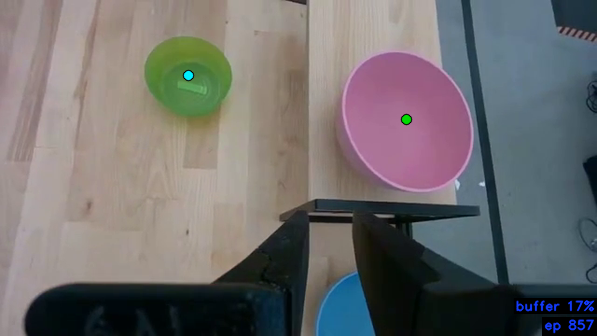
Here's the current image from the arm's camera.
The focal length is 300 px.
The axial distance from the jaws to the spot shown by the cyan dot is 15.6 inches.
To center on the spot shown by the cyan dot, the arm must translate left.
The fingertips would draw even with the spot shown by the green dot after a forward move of 10.4 inches.
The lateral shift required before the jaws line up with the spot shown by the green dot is 4.6 inches to the right.
